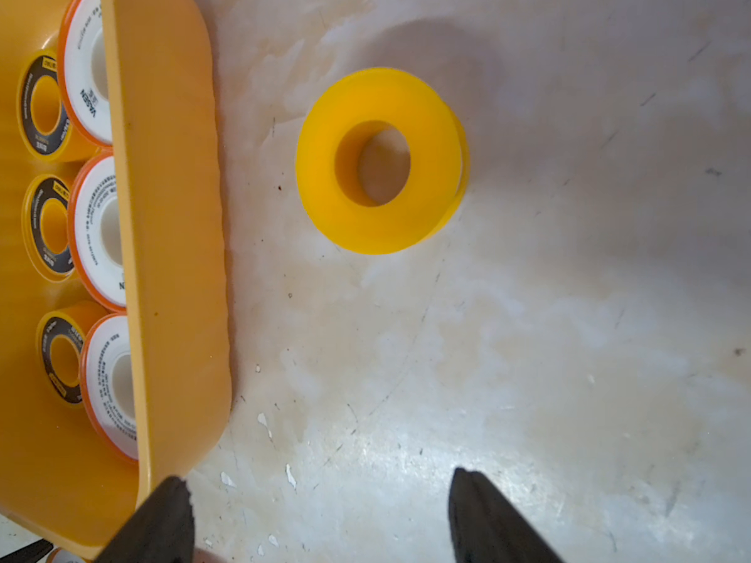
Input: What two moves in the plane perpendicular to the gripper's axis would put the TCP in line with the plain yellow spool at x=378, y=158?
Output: Right: 2.0 cm / up: 4.7 cm.
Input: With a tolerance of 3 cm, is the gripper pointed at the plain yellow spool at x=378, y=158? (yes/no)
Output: No.
